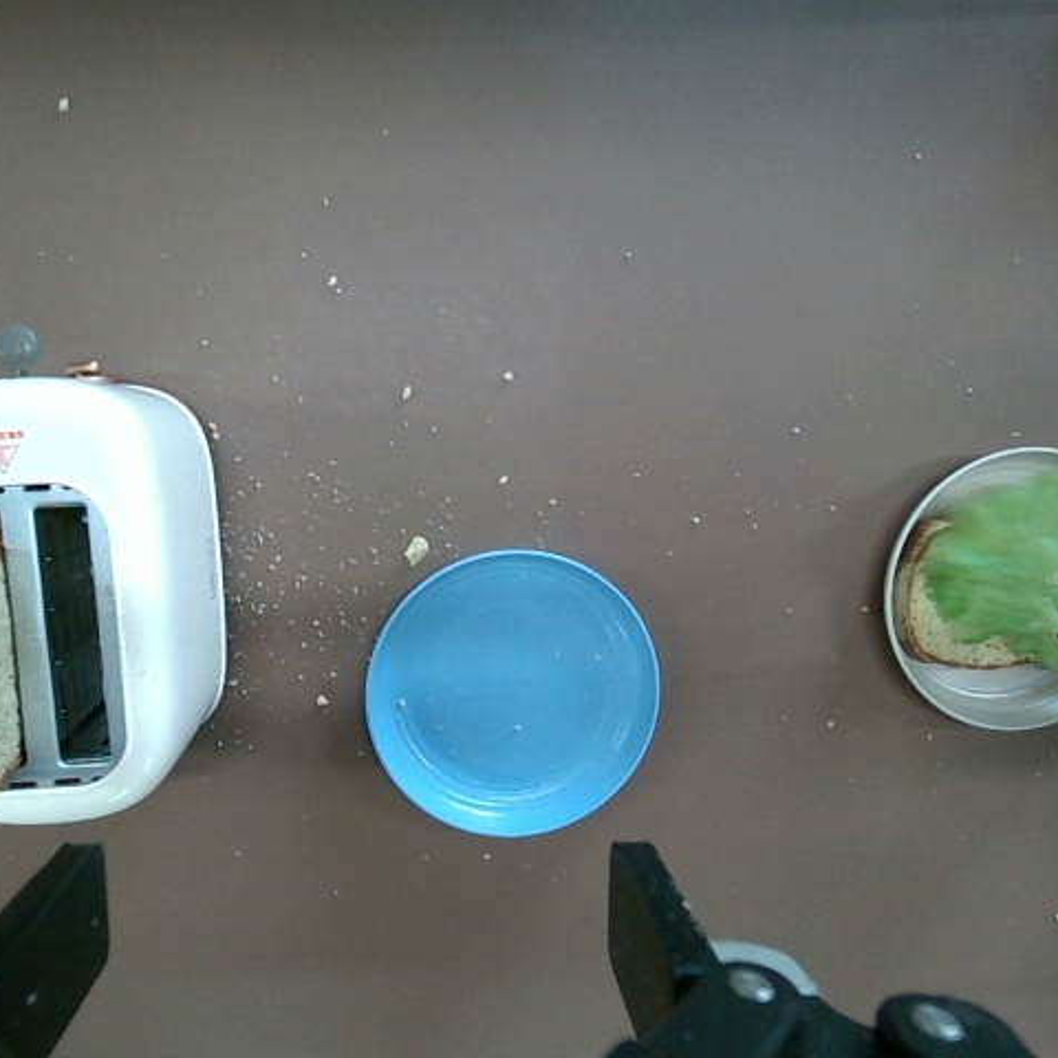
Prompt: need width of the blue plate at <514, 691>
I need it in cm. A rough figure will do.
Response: Looks like 20 centimeters.

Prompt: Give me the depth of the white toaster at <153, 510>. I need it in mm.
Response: Estimated at 418 millimeters.

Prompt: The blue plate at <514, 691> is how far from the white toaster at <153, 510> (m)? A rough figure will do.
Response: That's roughly 0.29 meters.

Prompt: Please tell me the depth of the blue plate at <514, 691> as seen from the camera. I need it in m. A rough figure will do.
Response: It's 0.59 meters away.

